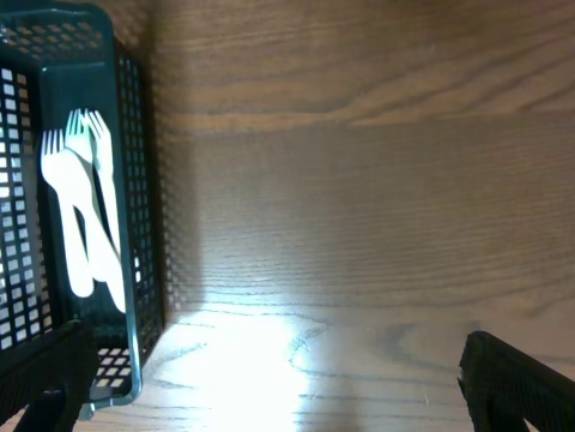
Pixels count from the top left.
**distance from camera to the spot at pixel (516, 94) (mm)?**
approx. 329 mm

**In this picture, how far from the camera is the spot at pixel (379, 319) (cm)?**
approx. 35.8 cm

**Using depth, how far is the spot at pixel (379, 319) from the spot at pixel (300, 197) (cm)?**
approx. 13.3 cm

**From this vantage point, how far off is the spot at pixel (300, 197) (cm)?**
approx. 35.0 cm

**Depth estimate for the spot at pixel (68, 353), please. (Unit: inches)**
approx. 3.3 in

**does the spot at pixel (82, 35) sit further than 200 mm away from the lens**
yes

